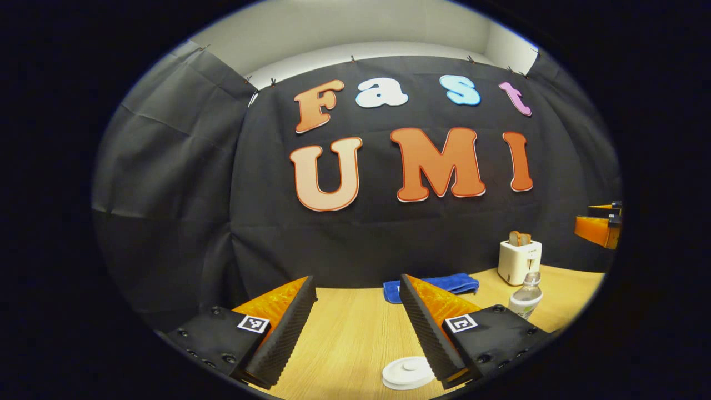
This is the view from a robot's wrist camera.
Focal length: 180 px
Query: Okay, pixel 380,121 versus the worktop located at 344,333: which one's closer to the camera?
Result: The worktop located at 344,333.
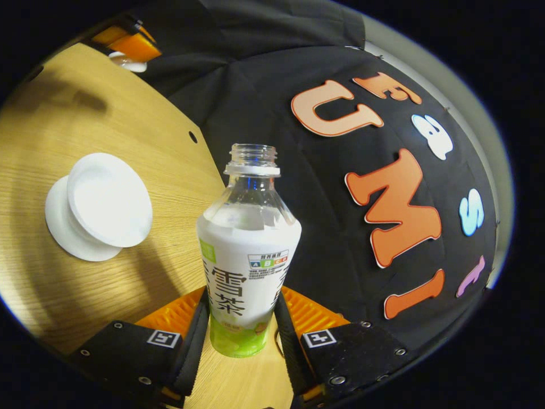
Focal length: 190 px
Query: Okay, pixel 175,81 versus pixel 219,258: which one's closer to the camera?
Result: Pixel 219,258.
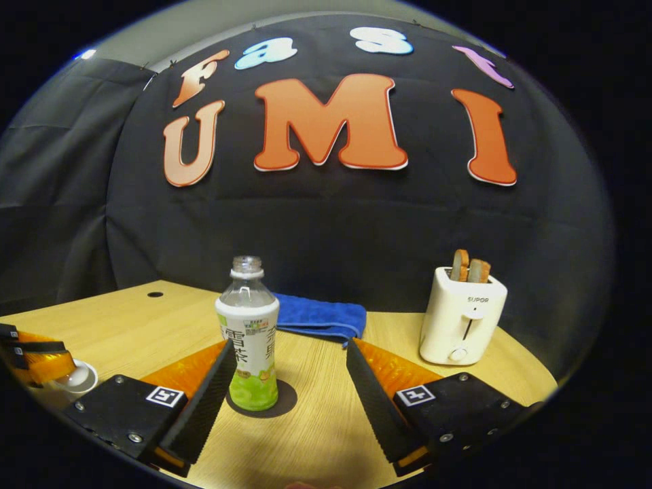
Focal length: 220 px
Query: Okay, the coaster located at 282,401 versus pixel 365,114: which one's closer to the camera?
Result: The coaster located at 282,401.
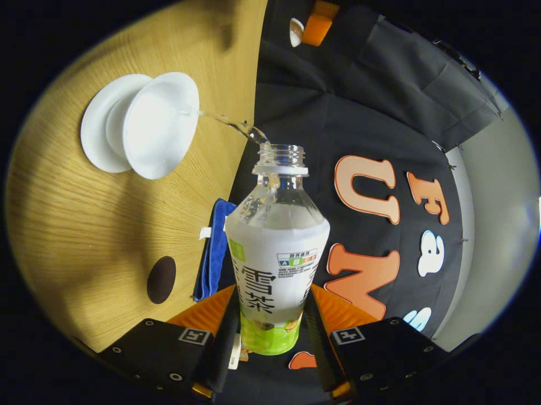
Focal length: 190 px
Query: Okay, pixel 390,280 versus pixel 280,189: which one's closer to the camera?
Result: Pixel 280,189.
